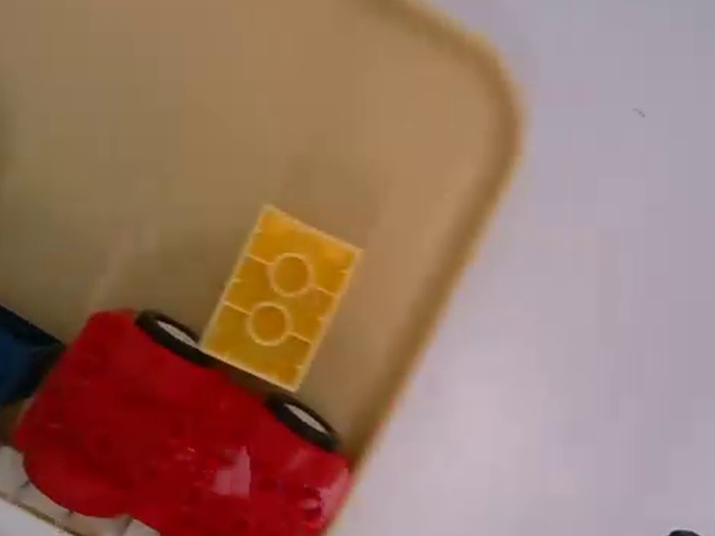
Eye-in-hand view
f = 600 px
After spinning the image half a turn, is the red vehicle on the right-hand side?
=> yes
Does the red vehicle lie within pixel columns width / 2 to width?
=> no
